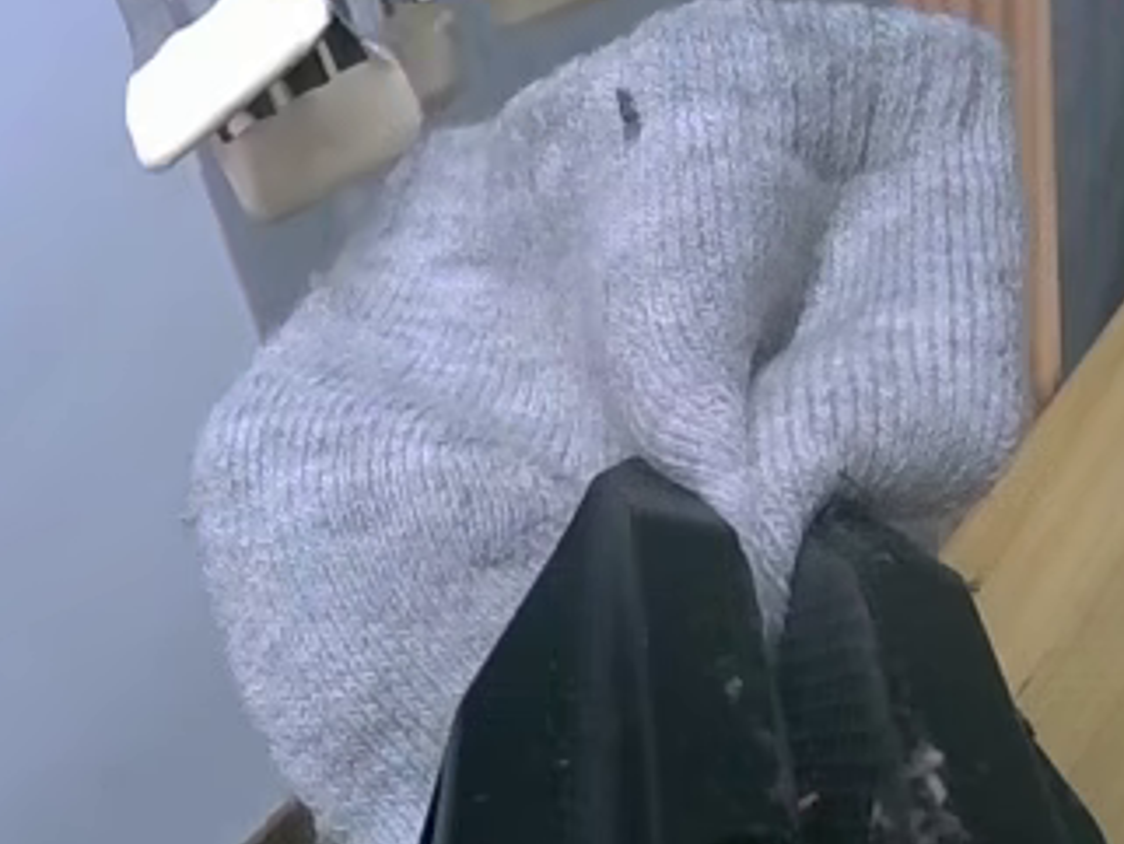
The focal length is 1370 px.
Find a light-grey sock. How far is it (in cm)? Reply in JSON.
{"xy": [723, 257], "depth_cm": 9.9}
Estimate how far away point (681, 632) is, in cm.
6.8
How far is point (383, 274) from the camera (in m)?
0.123
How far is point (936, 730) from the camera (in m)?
0.066
